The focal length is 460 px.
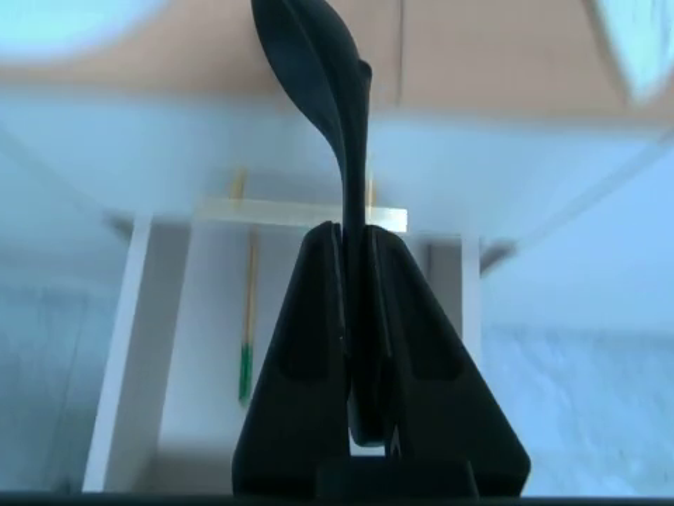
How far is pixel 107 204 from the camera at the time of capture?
0.392 meters

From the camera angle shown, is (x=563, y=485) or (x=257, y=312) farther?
(x=563, y=485)

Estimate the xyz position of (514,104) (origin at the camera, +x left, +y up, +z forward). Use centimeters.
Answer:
(-9.0, 7.5, 23.6)

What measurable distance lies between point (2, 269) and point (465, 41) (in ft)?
2.417

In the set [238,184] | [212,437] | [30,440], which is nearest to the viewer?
[238,184]

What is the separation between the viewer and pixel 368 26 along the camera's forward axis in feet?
0.809

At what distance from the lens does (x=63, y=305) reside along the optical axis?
977 mm

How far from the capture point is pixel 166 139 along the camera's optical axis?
11.00 inches

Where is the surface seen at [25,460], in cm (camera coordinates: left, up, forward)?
(63.5, -42.4, 90.1)

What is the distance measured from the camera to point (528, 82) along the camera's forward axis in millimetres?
240

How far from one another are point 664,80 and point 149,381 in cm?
50.9

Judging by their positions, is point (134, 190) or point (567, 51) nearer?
point (567, 51)

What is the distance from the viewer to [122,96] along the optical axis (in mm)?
231

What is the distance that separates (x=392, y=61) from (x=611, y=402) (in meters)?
0.996

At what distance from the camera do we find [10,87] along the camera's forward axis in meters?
0.222

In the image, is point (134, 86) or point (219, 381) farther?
point (219, 381)

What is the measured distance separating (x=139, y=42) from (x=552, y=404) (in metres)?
1.009

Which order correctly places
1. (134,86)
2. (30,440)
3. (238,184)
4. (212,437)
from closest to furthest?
(134,86)
(238,184)
(212,437)
(30,440)

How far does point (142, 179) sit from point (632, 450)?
106.7 cm

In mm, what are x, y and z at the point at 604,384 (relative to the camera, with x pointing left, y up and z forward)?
(-558, -275, 975)

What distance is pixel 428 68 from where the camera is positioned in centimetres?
23.9

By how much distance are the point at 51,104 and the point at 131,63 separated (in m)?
0.062

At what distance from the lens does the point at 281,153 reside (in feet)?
0.965
